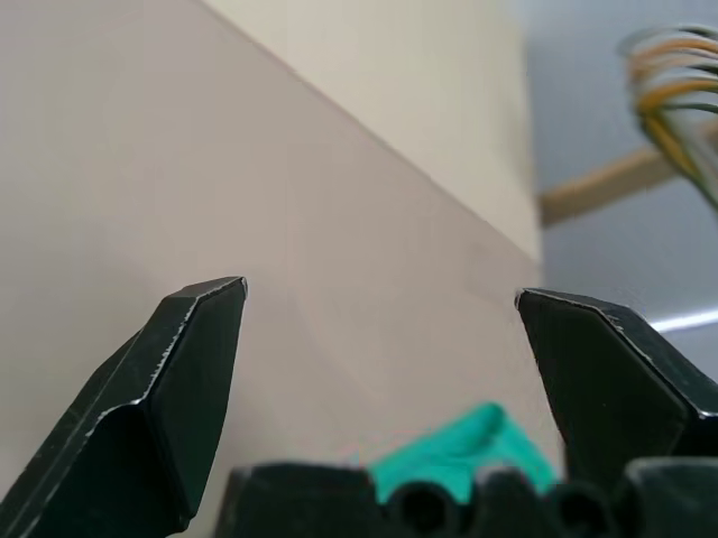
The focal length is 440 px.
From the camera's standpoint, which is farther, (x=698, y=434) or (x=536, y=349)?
(x=536, y=349)

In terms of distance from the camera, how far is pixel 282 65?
0.278m

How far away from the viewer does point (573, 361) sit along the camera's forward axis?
0.080 meters

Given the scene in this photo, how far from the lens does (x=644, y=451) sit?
0.063m

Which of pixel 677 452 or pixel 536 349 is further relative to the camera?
pixel 536 349

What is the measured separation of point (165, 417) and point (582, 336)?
6.8 cm

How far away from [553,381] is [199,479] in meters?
0.067

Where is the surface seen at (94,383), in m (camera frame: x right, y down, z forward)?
(-0.036, 0.016, 0.061)

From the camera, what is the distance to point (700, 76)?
0.321 m

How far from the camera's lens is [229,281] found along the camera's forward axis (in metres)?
0.093

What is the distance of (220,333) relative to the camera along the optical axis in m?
0.082

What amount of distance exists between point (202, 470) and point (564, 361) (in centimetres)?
6.7

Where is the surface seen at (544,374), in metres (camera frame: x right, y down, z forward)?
(0.039, 0.022, 0.092)

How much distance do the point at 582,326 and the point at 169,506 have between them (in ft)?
0.240

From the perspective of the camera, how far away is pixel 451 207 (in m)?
0.360

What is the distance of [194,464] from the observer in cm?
6.8

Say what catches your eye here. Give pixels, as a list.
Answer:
- shorts (449, 452)

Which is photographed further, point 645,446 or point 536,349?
point 536,349
